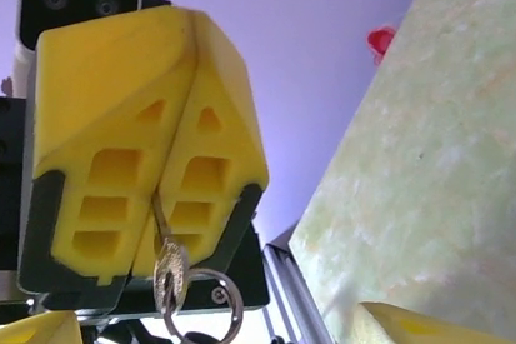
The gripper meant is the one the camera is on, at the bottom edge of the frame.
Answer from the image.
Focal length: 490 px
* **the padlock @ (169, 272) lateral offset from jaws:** Left 1 cm.
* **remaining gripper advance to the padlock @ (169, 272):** 2 cm.
